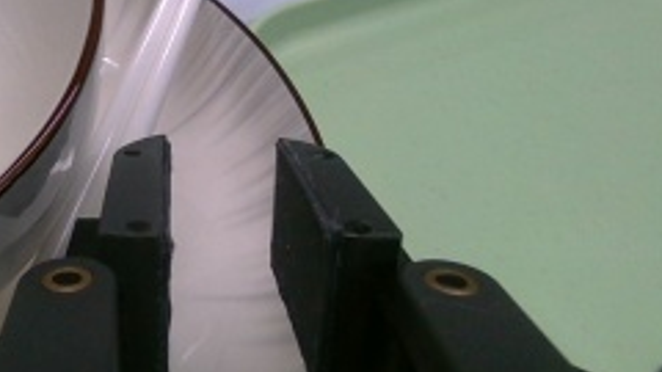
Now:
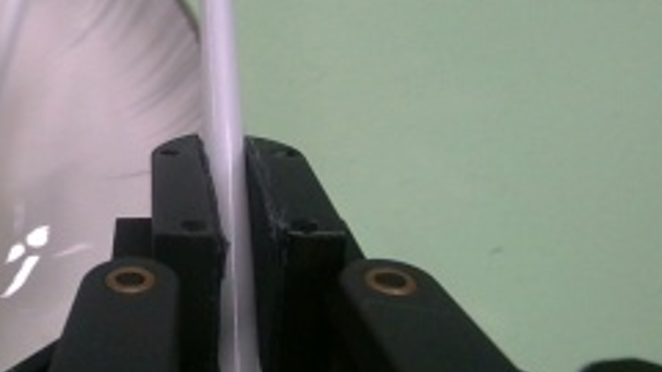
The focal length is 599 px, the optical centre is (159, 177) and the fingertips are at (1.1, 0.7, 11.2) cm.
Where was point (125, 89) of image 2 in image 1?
[225, 194]
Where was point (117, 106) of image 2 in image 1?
[211, 212]
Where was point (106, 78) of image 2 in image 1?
[203, 177]
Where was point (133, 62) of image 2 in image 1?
[238, 163]
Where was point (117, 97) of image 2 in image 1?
[213, 202]
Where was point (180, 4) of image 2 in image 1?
[297, 100]
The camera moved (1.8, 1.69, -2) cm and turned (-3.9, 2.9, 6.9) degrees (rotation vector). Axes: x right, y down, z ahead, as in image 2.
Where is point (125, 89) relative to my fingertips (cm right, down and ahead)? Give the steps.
Match in image 1: (225, 194)
Lens distortion: small
Without the rotation = (225, 194) rotated by (3.9, -2.9, -6.9) degrees = (194, 147)
Parallax in x = 194 − 125 = 69 px
Pixels from centre = 194 − 159 = 35 px
Depth = (focal length × move right − pixels from centre × move ahead) ÷ parallax = (599 × 1.8 − 35 × (-2)) ÷ 69 = (1078.2 − (-70)) ÷ 69 = 1148.2 ÷ 69 = 16.6 cm
Right of the camera = (x − centre x) × depth ÷ focal length = (125 − 159) × 16.6 ÷ 599 = -0.9 cm
Down from the camera = (y − centre y) × depth ÷ focal length = (89 − 177) × 16.6 ÷ 599 = -2.4 cm
Offset = (right, down, depth) − fingertips = (-0.9, -2.4, 16.6) − (1.1, 0.7, 11.2) = (-2.0, -3.1, 5.4) cm
Between the fingers? no
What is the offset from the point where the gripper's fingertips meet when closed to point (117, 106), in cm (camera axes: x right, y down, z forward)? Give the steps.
Match in image 1: (211, 212)
Lens distortion: small
Without the rotation = (211, 212) rotated by (3.9, -2.9, -6.9) degrees = (182, 167)
Parallax in x = 182 − 117 = 65 px
Pixels from centre = 182 − 159 = 23 px
Depth = (focal length × move right − pixels from centre × move ahead) ÷ parallax = (599 × 1.8 − 23 × (-2)) ÷ 65 = (1078.2 − (-46)) ÷ 65 = 1124.2 ÷ 65 = 17.3 cm
Right of the camera = (x − centre x) × depth ÷ focal length = (117 − 159) × 17.3 ÷ 599 = -1.2 cm
Down from the camera = (y − centre y) × depth ÷ focal length = (106 − 177) × 17.3 ÷ 599 = -2.1 cm
Offset = (right, down, depth) − fingertips = (-1.2, -2.1, 17.3) − (1.1, 0.7, 11.2) = (-2.3, -2.8, 6.1) cm
Between the fingers? no
